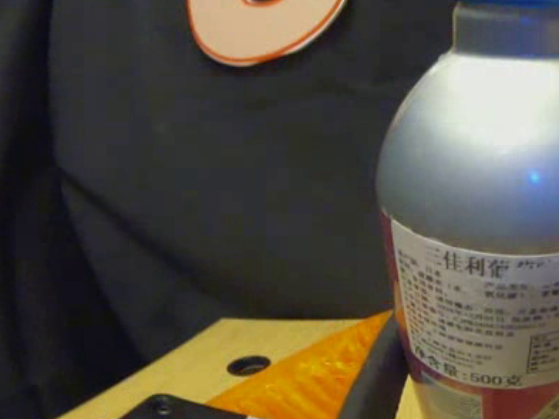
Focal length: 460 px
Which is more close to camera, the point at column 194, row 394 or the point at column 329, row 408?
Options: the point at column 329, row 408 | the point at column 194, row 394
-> the point at column 329, row 408
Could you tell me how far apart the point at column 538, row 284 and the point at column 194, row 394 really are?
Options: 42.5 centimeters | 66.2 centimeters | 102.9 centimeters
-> 42.5 centimeters
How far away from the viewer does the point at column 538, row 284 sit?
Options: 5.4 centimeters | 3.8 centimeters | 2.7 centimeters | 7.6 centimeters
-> 7.6 centimeters
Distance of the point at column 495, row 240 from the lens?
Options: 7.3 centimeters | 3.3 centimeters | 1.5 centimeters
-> 7.3 centimeters
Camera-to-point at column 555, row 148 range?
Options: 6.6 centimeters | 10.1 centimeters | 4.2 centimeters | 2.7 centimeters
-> 6.6 centimeters
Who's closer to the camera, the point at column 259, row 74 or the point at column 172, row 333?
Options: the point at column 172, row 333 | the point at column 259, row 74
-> the point at column 259, row 74
